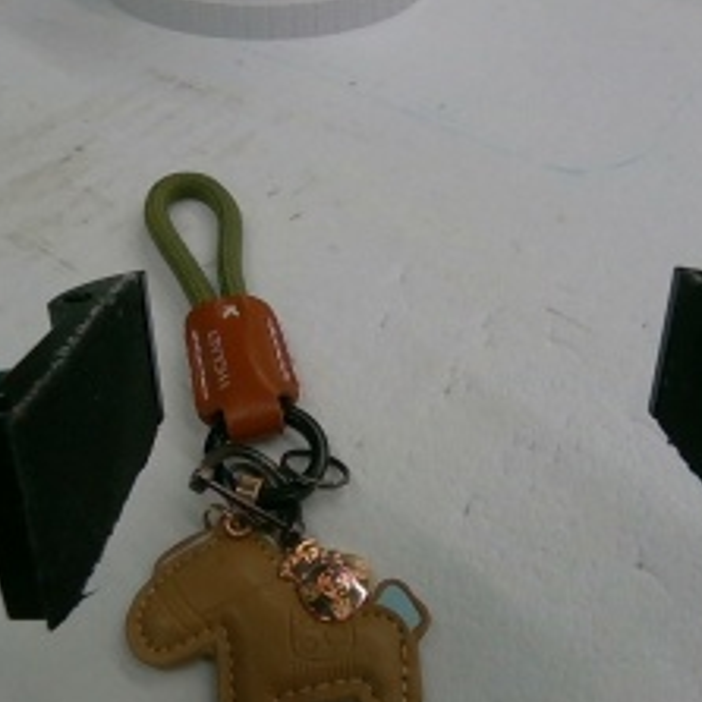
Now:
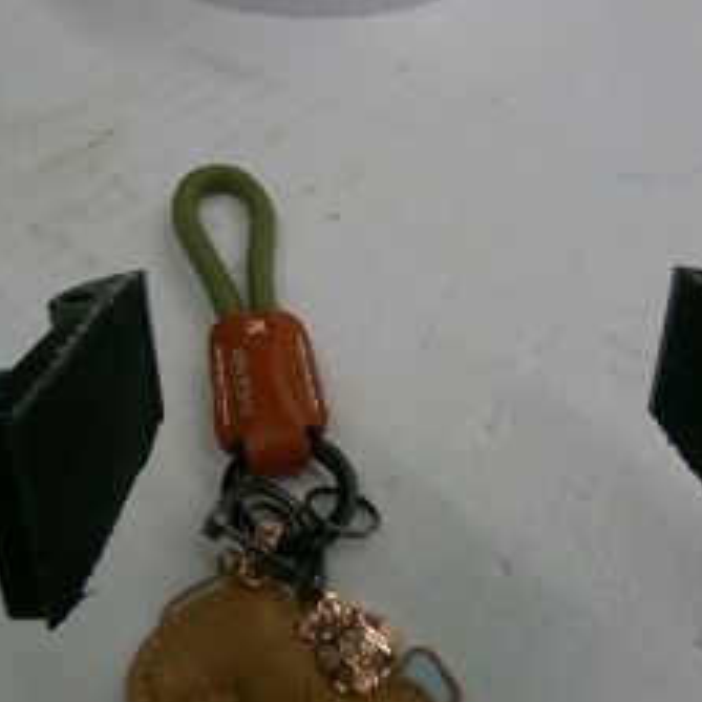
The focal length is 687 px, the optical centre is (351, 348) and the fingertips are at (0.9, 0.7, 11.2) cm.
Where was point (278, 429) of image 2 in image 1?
[254, 399]
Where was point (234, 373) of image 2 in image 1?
[210, 352]
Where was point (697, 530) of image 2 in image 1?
[635, 470]
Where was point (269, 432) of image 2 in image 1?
[245, 403]
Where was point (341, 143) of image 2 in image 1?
[300, 150]
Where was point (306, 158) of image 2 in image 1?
[269, 165]
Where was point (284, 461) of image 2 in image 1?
[261, 428]
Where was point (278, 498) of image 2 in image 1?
[255, 460]
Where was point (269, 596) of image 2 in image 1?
[252, 545]
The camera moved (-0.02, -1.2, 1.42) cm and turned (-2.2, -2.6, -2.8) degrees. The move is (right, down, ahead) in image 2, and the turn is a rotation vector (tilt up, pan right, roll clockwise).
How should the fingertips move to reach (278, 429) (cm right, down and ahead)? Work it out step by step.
Same point in image 1: (254, 399)
Lens distortion: small
Corrected for the turn = (254, 399) rotated by (2.2, 2.6, 2.8) degrees = (284, 368)
Parallax in y = 368 - 429 = -61 px
Pixels from centre = 368 - 348 = 20 px
Depth = (focal length * move down - pixels from centre * move ahead) / parallax = (687 * (-1.2) - 20 * 1.42) / (-61) = (-824.4 - 28.4) / (-61) = -852.8 / (-61) = 14.0 cm
Right of the camera = (x - centre x) * depth / focal length = (278 - 351) * 14.0 / 687 = -1.5 cm
Down from the camera = (y - centre y) * depth / focal length = (429 - 348) * 14.0 / 687 = 1.7 cm
Offset = (right, down, depth) - fingertips = (-1.5, 1.7, 14.0) - (0.9, 0.7, 11.2) = (-2.4, 1.0, 2.8) cm
Would the fingertips close on that exact spot? no
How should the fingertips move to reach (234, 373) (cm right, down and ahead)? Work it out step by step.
Same point in image 1: (210, 352)
Lens distortion: small
Corrected for the turn = (210, 352) rotated by (2.2, 2.6, 2.8) degrees = (243, 320)
Parallax in y = 320 - 373 = -53 px
Pixels from centre = 320 - 348 = -28 px
Depth = (focal length * move down - pixels from centre * move ahead) / parallax = (687 * (-1.2) - (-28) * 1.42) / (-53) = (-824.4 - (-39.76)) / (-53) = -784.64 / (-53) = 14.8 cm
Right of the camera = (x - centre x) * depth / focal length = (234 - 351) * 14.8 / 687 = -2.5 cm
Down from the camera = (y - centre y) * depth / focal length = (373 - 348) * 14.8 / 687 = 0.5 cm
Offset = (right, down, depth) - fingertips = (-2.5, 0.5, 14.8) - (0.9, 0.7, 11.2) = (-3.4, -0.2, 3.6) cm
Would the fingertips close on that exact spot? no
